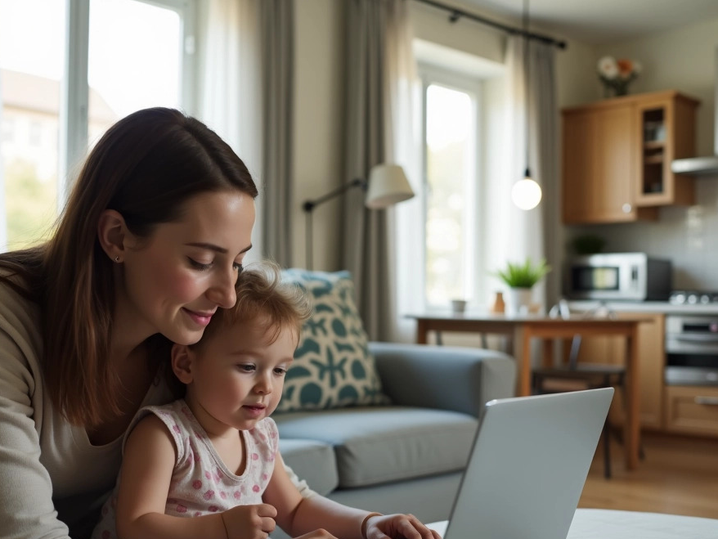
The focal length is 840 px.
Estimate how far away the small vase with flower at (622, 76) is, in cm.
583.2
